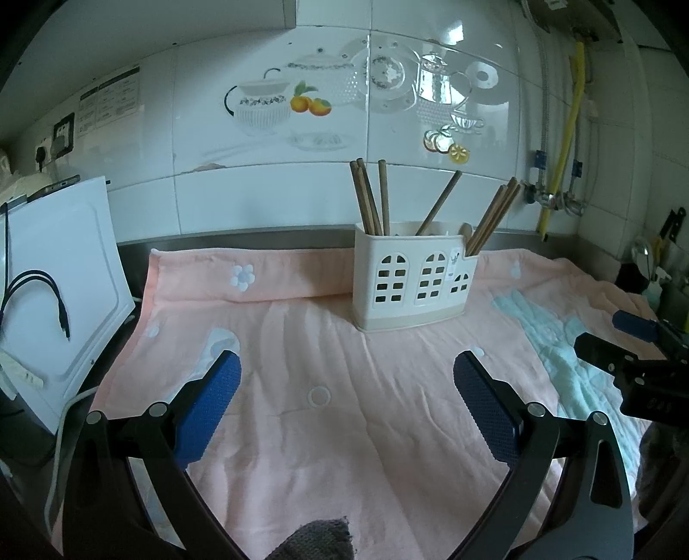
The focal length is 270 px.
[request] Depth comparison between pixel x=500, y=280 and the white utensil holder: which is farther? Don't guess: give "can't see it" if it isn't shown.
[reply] Probably pixel x=500, y=280.
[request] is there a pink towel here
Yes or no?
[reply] Yes
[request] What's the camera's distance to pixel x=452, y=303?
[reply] About 15.7 inches from the camera.
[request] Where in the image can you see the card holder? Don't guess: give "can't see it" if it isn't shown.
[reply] can't see it
